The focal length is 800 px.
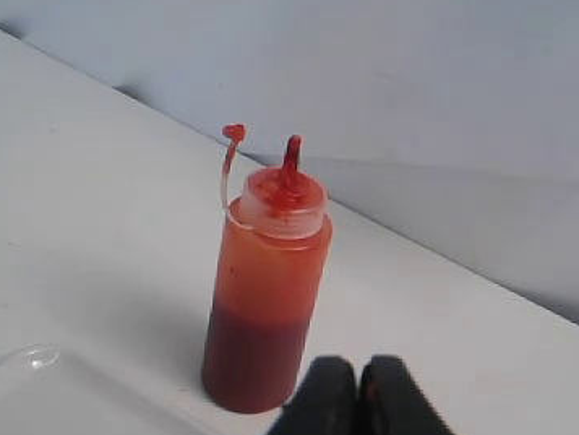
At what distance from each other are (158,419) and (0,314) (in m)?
0.15

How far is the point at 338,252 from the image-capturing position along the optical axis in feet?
2.47

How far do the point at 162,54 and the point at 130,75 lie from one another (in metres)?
0.06

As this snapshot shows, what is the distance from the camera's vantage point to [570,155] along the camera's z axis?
58.5cm

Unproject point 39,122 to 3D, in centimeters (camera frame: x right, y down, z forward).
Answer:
(-25.8, -9.8, 85.7)

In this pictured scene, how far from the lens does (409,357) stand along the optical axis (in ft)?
2.11

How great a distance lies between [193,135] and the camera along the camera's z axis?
89.0cm

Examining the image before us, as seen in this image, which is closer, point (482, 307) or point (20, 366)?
point (20, 366)

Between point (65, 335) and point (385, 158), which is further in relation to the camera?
point (385, 158)

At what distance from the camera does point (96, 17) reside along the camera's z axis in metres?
0.93

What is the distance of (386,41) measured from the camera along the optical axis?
2.334ft

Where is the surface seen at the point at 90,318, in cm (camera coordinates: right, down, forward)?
(-15.1, 7.7, 62.1)

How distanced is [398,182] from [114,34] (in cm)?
37.4

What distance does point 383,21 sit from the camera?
0.71 m

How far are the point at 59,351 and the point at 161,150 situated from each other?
1.049 feet

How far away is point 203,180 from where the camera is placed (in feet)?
2.68

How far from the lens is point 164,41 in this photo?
878mm

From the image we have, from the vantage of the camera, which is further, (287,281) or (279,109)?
(279,109)

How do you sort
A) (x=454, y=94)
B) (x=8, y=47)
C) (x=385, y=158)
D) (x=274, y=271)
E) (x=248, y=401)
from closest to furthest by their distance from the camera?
(x=274, y=271)
(x=248, y=401)
(x=454, y=94)
(x=385, y=158)
(x=8, y=47)

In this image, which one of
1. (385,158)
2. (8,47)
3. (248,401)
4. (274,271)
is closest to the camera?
(274,271)

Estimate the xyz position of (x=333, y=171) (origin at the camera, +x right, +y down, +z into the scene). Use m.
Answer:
(0.045, -0.047, 0.815)

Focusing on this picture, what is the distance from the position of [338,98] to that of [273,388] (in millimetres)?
321

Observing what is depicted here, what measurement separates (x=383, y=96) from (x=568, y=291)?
24.7cm
